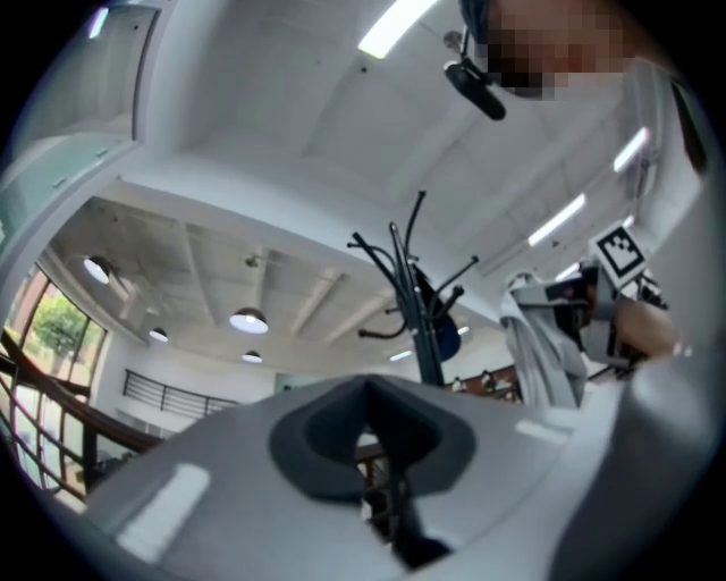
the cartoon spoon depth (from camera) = No cartoon spoon visible.
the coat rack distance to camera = 30 cm.
